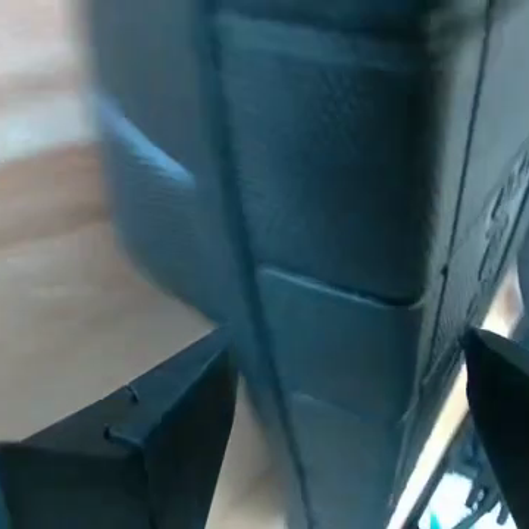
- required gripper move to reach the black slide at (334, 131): Left: 1 centimetre, up: 5 centimetres and back: 4 centimetres.
